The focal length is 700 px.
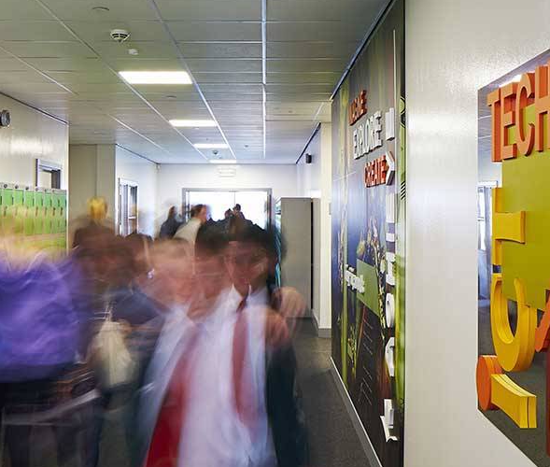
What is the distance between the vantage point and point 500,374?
2152mm

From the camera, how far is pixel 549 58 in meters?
1.78

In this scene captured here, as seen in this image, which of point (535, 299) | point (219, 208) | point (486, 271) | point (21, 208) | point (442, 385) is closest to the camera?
point (535, 299)

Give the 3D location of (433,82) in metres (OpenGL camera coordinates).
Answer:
(0.70, 0.67, -3.09)

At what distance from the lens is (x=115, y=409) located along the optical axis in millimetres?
5748

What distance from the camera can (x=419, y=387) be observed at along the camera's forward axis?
337 centimetres

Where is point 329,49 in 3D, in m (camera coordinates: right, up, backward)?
(0.40, 1.38, -5.21)

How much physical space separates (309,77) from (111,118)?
348cm

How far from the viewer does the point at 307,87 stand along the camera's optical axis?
22.3 feet

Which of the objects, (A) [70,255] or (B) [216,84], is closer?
(A) [70,255]

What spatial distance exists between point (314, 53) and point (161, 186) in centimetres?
1281

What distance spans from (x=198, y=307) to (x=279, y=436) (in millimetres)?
478

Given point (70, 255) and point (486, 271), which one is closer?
point (486, 271)

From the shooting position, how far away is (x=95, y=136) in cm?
1123

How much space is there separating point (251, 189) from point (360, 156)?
1300cm

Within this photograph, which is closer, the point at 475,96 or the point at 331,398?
the point at 475,96

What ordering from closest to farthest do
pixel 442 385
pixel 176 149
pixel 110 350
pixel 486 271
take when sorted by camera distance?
pixel 486 271 < pixel 442 385 < pixel 110 350 < pixel 176 149

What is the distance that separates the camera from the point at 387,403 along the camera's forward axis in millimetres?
4140

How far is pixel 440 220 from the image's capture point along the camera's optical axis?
2966 millimetres

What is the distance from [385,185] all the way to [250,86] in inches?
110

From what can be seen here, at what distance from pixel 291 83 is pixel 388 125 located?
2.68 meters

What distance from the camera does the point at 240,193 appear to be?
19.0 metres

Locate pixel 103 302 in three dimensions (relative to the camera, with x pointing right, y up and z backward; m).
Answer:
(-1.16, -0.46, -4.81)
